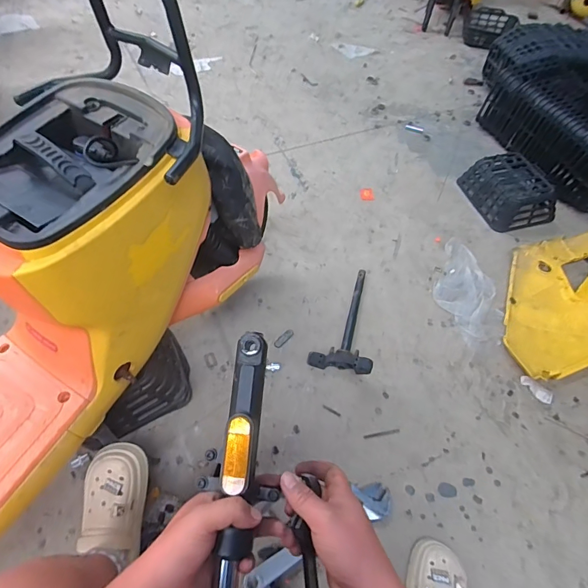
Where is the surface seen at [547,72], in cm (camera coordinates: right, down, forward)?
(100.9, -88.3, 160.3)

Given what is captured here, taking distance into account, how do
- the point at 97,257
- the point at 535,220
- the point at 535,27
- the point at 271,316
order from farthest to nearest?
1. the point at 535,27
2. the point at 535,220
3. the point at 271,316
4. the point at 97,257

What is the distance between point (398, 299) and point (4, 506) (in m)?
1.039

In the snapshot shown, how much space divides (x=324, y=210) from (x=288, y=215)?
14.1 cm

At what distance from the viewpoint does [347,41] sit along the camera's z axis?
2.324m

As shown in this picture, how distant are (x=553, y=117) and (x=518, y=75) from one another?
257 mm

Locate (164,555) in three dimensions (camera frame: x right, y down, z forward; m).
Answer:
(-0.114, 0.230, 0.353)

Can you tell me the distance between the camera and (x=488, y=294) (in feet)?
4.138

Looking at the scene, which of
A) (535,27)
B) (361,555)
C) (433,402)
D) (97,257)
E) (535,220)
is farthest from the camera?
(535,27)

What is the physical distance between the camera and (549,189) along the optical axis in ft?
4.621

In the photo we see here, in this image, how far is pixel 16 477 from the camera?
25.49 inches

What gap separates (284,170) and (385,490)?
1168 mm

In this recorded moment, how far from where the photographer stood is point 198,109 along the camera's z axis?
62.7 centimetres

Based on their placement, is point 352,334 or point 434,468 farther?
point 352,334

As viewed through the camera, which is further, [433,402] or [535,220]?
[535,220]

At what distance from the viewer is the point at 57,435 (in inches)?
26.87

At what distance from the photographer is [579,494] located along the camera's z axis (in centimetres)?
92.6

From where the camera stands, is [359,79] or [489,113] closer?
[489,113]

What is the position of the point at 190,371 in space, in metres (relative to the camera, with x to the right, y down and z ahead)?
(-0.272, 0.203, 1.052)

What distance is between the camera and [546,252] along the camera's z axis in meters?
1.389

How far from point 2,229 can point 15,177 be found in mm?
130

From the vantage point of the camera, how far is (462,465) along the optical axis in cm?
96.6

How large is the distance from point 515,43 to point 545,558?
207.8 centimetres
